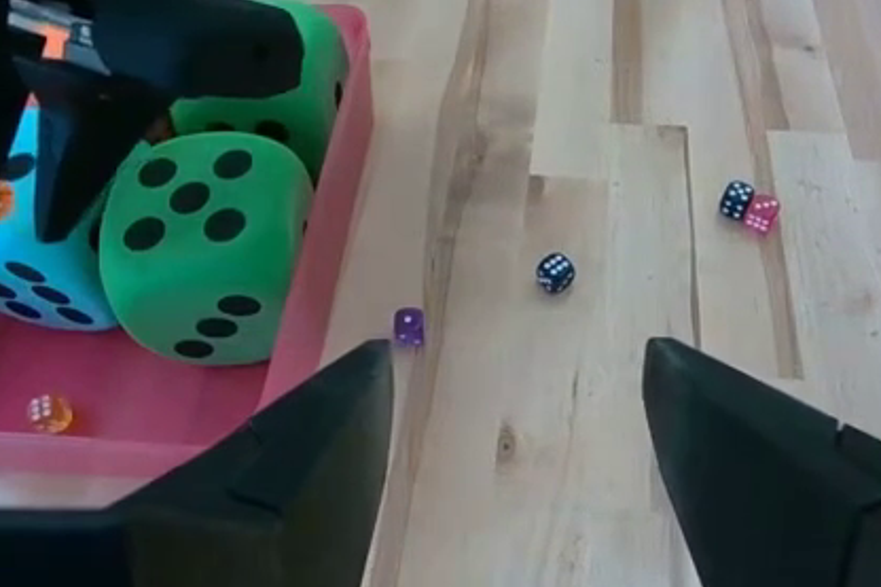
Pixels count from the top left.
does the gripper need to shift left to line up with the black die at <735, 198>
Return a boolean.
False

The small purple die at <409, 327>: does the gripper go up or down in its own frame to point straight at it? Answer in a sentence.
It's down in the gripper's frame.

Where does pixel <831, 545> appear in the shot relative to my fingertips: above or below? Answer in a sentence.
Pixel <831, 545> appears below the fingertips in the shot.

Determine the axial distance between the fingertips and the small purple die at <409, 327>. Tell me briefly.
About 190 millimeters.

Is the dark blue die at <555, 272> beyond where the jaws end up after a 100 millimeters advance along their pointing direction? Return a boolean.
True

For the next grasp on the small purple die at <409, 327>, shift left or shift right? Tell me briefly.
Hmm, left.

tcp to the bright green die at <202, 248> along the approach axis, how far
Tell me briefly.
About 154 millimeters along the axis.

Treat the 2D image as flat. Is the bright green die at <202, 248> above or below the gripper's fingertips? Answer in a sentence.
The bright green die at <202, 248> appears above the gripper's fingertips in the 2D image.

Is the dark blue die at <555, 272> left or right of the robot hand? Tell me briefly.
My answer: right.

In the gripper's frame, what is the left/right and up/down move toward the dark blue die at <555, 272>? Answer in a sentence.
You'd move 34 millimeters right and 69 millimeters down.

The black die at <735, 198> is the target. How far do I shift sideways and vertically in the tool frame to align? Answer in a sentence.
Go 128 millimeters right and 41 millimeters down.

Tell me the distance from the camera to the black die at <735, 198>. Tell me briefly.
About 347 millimeters from the camera.

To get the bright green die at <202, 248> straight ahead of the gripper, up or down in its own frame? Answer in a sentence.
It's down in the gripper's frame.

